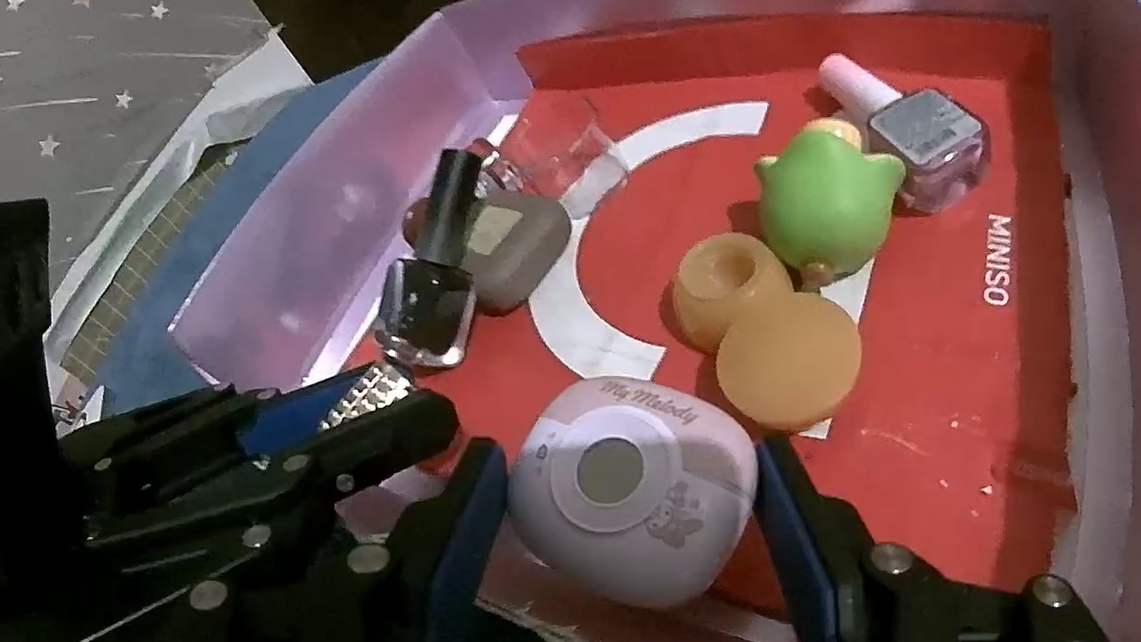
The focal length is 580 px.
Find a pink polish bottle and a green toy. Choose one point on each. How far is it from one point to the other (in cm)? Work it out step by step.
Pink polish bottle: at (924, 127), depth ≈ 15.8 cm
Green toy: at (824, 196), depth ≈ 15.0 cm
Offset across the image ≈ 4.7 cm
Depth offset = 15.8 - 15.0 = 0.8 cm
Total distance = √(offset across the image² + depth offset²) = √(4.7² + 0.8²) = 4.8 cm
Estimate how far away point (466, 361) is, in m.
0.202
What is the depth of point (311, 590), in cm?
6.6
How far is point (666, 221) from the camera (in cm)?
20.9
